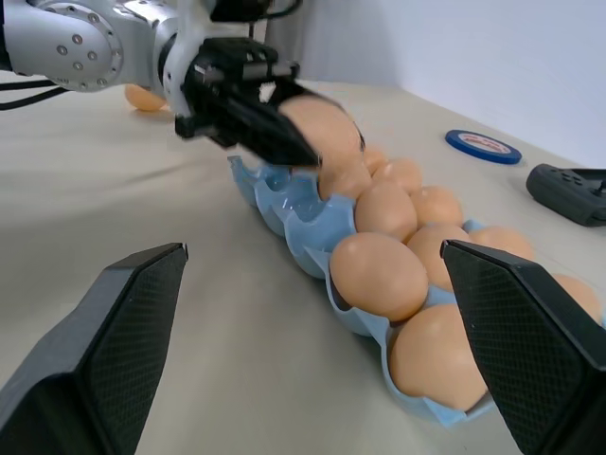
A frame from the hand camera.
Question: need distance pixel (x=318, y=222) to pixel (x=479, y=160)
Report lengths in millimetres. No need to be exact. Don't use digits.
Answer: Three hundred ninety-two millimetres

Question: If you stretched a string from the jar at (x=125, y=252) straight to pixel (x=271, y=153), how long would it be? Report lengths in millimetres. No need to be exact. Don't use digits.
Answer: No jar in view

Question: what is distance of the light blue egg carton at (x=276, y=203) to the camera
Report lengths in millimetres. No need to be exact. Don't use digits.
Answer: Two hundred fifty millimetres

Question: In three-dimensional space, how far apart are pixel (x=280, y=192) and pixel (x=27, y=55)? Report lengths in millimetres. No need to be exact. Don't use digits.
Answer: One hundred seventy millimetres

